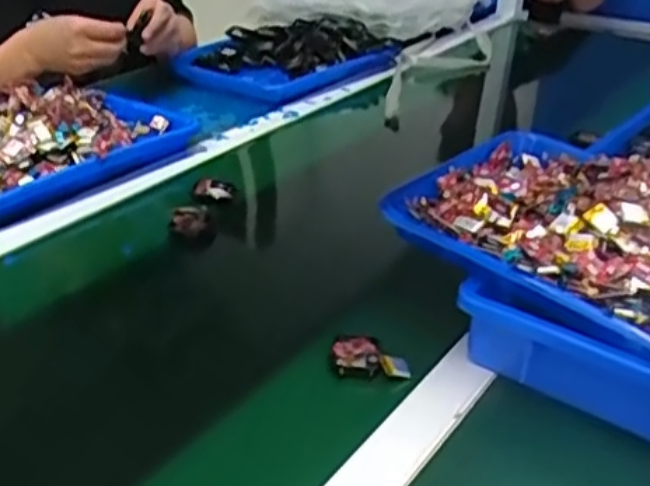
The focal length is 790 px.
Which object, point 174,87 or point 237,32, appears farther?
point 237,32

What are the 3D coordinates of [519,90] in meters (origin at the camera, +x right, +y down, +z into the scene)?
(0.469, -0.369, 1.991)

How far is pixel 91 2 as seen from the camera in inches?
50.84

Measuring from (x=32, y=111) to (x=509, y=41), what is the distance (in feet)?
3.219

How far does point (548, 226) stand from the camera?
597 mm

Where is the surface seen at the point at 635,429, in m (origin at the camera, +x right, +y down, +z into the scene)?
(0.207, 0.125, 0.538)

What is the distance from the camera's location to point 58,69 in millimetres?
1047

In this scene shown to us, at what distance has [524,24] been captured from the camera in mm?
1621

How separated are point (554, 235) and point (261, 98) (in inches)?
25.84

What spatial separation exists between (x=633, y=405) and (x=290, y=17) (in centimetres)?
107.1

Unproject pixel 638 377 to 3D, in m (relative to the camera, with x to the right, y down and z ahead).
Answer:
(0.198, 0.086, 0.513)

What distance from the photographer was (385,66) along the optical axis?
130.9 centimetres

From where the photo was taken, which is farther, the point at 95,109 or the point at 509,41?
the point at 509,41

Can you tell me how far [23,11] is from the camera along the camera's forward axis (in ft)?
3.987

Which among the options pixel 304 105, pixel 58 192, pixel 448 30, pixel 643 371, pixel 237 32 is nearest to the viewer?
pixel 643 371

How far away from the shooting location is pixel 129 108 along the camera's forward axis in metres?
1.010

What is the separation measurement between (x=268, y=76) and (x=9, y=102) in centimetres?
47.6

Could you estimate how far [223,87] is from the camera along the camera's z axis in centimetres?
115.8

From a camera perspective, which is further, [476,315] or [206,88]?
[206,88]

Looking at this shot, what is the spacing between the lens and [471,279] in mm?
573

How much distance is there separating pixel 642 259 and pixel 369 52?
0.742 metres

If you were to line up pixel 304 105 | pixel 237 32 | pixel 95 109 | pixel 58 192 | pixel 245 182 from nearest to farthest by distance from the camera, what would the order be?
1. pixel 58 192
2. pixel 95 109
3. pixel 304 105
4. pixel 237 32
5. pixel 245 182

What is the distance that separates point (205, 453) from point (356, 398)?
12.5 centimetres
